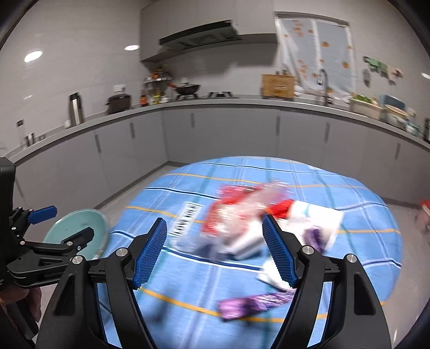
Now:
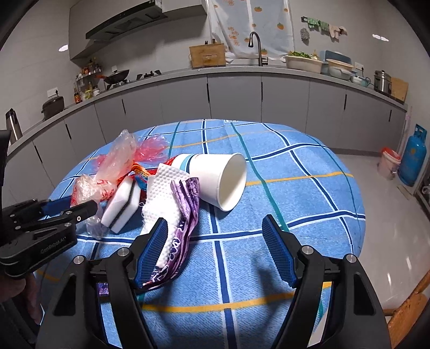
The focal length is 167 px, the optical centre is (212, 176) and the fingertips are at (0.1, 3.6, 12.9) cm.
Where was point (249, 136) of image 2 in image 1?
[334, 189]
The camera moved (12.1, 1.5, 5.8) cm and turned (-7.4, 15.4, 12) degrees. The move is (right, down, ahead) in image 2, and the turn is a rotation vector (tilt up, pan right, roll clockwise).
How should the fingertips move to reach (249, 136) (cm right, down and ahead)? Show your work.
Match in image 1: (334, 189)
Lens distortion: too large to triangulate
Depth ≈ 34.0 cm
Right of the camera ≈ 7.9 cm
Down from the camera ≈ -8.4 cm
From the fingertips = (right, down, depth) − fingertips = (7.9, -8.4, 34.0) − (0.1, 3.6, 12.9) = (7.8, -12.0, 21.1) cm
Would the fingertips close on that exact spot? no
